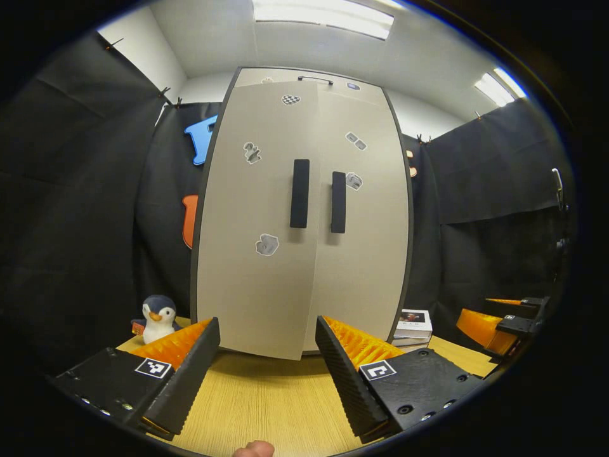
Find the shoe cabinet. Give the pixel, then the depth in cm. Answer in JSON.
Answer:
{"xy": [303, 216], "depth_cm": 35.3}

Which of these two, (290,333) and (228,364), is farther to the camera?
(228,364)

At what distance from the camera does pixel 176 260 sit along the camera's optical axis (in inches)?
31.33

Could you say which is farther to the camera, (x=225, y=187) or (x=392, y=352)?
(x=225, y=187)

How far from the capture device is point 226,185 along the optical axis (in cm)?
37.6

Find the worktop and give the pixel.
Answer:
(265,406)

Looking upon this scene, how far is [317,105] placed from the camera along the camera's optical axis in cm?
37.8

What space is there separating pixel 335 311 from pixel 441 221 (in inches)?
42.64

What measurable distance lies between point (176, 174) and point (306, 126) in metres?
0.81

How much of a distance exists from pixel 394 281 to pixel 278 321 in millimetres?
285

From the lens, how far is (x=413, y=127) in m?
1.16

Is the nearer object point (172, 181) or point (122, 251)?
point (122, 251)

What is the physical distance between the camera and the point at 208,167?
1.277ft

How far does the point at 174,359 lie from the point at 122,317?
3.233 feet

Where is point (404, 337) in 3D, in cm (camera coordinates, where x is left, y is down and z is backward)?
(-37.2, 42.7, -55.8)

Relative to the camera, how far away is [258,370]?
46.5 cm

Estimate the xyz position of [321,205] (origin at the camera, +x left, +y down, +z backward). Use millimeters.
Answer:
(-33, -51, -393)

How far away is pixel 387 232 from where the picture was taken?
435mm

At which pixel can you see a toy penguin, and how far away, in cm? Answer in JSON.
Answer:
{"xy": [157, 318], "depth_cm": 40.8}

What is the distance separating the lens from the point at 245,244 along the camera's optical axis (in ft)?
1.19
